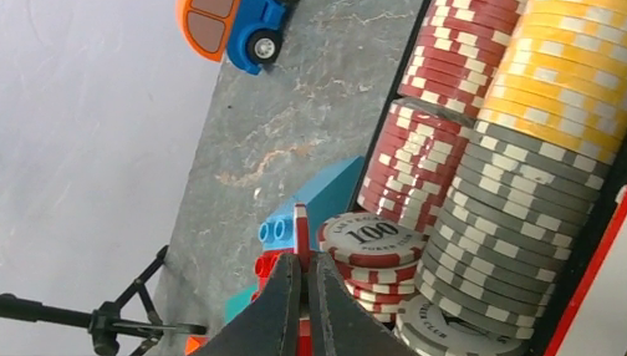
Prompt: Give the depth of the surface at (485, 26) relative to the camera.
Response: 16.6 cm

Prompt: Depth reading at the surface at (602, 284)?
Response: 12.7 cm

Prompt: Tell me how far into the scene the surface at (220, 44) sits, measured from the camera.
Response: 41.2 cm

